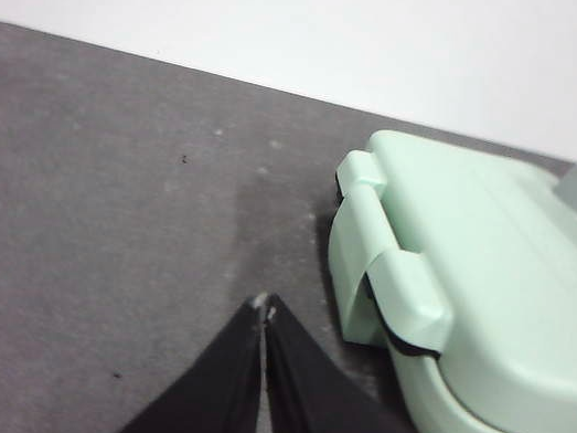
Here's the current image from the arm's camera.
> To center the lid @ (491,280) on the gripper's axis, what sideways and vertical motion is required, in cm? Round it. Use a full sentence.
The sideways and vertical offset from the gripper's axis to the lid @ (491,280) is 11 centimeters right and 6 centimeters down.
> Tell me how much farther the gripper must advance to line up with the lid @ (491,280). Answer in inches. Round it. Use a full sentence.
The forward offset of the lid @ (491,280) from the gripper's fingertips along the gripper's axis is 4 inches.
